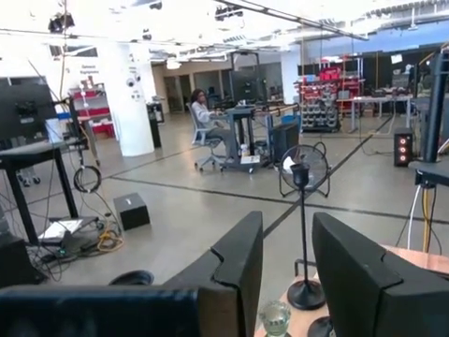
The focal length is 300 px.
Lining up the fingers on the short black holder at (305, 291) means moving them 6.3 centimeters right and 30.3 centimeters down.
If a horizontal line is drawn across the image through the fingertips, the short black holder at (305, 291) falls below it.
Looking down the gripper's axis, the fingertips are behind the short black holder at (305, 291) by 30.8 centimeters.
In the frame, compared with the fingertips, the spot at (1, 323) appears lower.
